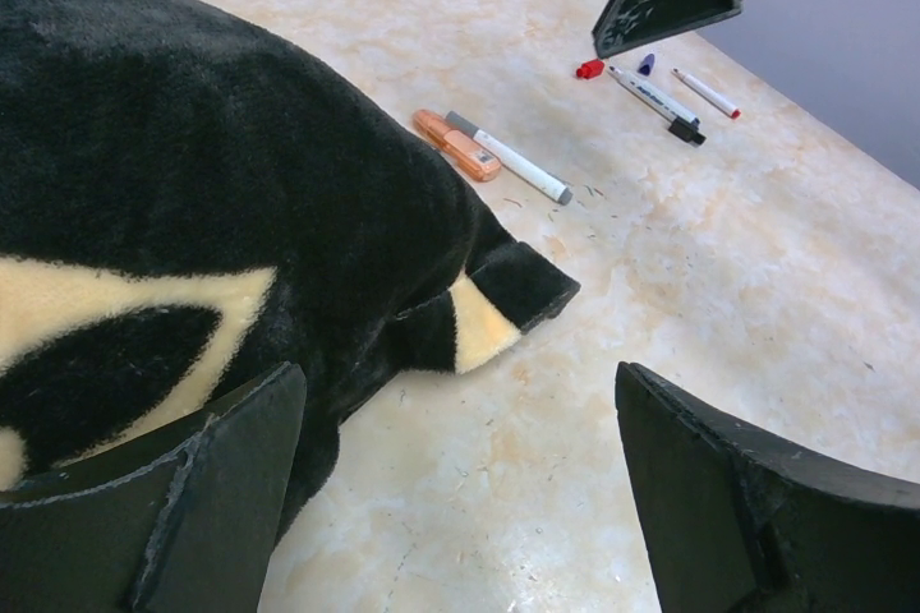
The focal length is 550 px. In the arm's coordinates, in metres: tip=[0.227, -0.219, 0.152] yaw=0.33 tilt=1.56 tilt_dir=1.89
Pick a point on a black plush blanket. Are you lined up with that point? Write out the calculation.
Black plush blanket: at (188, 224)
Going straight down, the gripper lands at: (402, 538)
Gap right in the image ≈ -0.073 m
Gap up in the image ≈ 0.022 m
Image right, in the arm's axes = (cos(yaw), sin(yaw)) = (cos(0.33), sin(0.33)) = (0.946, 0.324)
Image up, in the arm's axes = (-sin(yaw), cos(yaw)) = (-0.324, 0.946)
Move = gap right · image right + gap up · image up = -0.073 · (0.946, 0.324) + 0.022 · (-0.324, 0.946) = (-0.076, -0.003) m
New position = tip + move = (0.227, -0.219) + (-0.076, -0.003) = (0.151, -0.222) m
Length of the move = √((-0.076)² + (-0.003)²) = 0.076 m
Lined up (within 0.02 m)? 0.076 ≥ 0.02, so no
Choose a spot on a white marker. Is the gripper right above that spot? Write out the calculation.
White marker: at (552, 188)
Going straight down, the gripper lands at: (402, 538)
Gap right in the image ≈ 0.097 m
Gap up in the image ≈ 0.259 m
Image right, in the arm's axes = (cos(yaw), sin(yaw)) = (cos(0.33), sin(0.33)) = (0.946, 0.324)
Image up, in the arm's axes = (-sin(yaw), cos(yaw)) = (-0.324, 0.946)
Move = gap right · image right + gap up · image up = 0.097 · (0.946, 0.324) + 0.259 · (-0.324, 0.946) = (0.008, 0.276) m
New position = tip + move = (0.227, -0.219) + (0.008, 0.276) = (0.235, 0.057) m
Length of the move = √(0.008² + 0.276²) = 0.276 m
Lined up (within 0.02 m)? 0.276 ≥ 0.02, so no
